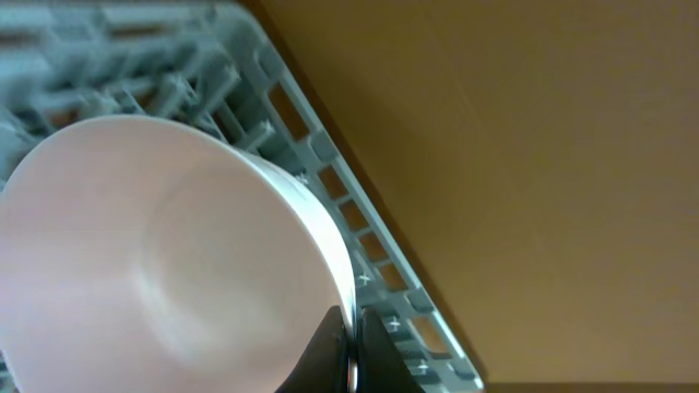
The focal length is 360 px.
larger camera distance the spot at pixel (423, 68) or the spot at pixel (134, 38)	The spot at pixel (423, 68).
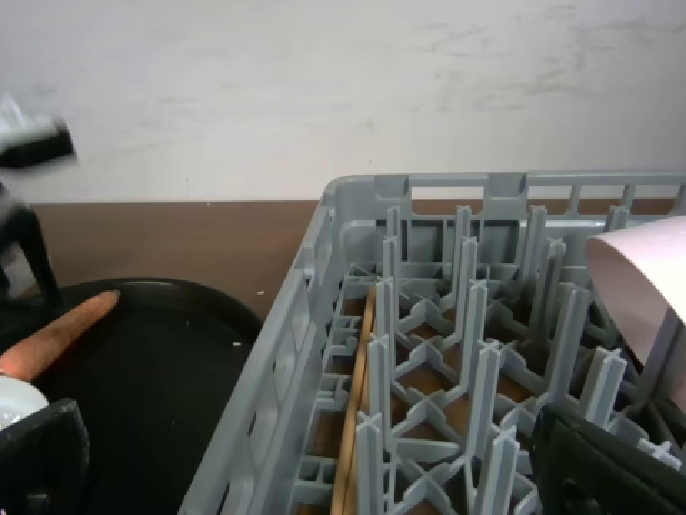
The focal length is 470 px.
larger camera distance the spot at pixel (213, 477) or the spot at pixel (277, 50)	The spot at pixel (277, 50).
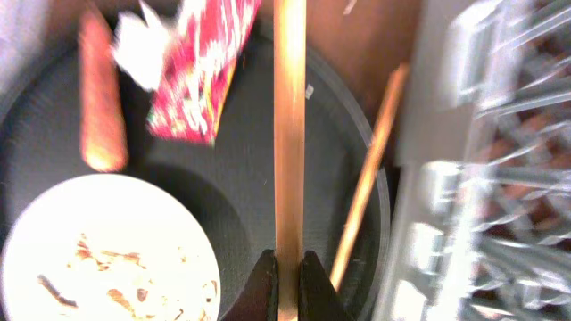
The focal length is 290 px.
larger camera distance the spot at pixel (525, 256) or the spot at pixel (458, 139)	The spot at pixel (525, 256).
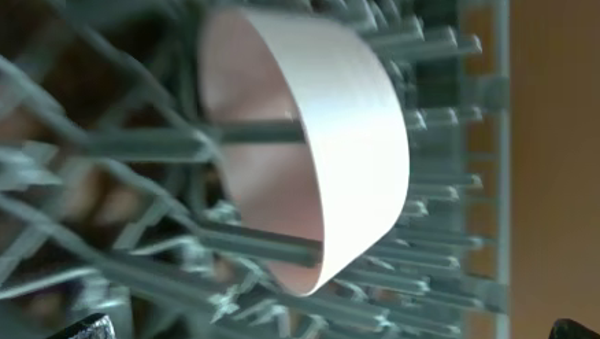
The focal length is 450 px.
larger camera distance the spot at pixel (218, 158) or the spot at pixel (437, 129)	The spot at pixel (437, 129).
